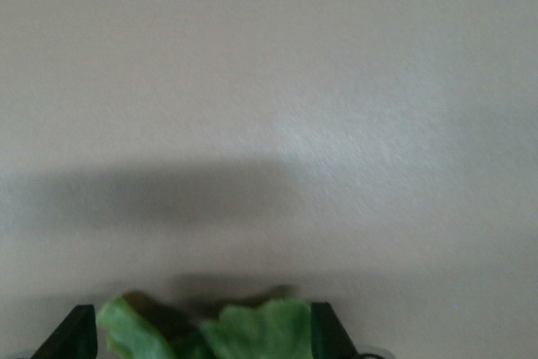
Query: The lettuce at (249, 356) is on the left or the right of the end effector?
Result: Right
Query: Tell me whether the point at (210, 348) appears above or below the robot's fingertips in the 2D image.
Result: Below
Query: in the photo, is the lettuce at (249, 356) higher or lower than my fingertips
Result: Lower
